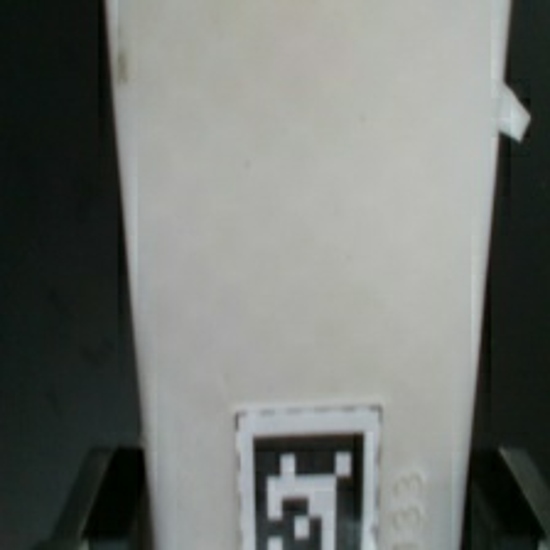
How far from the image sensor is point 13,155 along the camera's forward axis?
0.22m

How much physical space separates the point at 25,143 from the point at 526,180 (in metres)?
0.29

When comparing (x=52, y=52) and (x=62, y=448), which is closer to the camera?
(x=52, y=52)

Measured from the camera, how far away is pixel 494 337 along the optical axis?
0.25 m

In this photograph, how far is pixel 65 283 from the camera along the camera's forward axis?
23.7 cm

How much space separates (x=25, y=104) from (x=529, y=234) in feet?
0.98

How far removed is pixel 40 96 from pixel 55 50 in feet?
0.06

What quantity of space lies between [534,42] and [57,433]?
32.1 centimetres

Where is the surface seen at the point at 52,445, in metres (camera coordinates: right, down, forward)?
(-0.150, 0.065, 0.258)

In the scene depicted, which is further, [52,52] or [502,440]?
[502,440]

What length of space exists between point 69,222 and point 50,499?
0.378 feet

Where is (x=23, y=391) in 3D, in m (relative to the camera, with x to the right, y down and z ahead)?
(-0.164, 0.044, 0.250)

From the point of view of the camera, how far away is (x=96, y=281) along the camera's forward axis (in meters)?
0.24

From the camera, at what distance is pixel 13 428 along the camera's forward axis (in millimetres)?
255

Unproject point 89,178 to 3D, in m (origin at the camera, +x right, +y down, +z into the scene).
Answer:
(-0.109, -0.030, 0.225)

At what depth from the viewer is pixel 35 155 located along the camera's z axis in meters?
0.22

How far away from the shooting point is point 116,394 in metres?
0.25

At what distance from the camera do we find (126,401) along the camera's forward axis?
0.25 meters

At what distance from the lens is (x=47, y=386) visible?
25.0cm

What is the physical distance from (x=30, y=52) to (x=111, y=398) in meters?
0.12
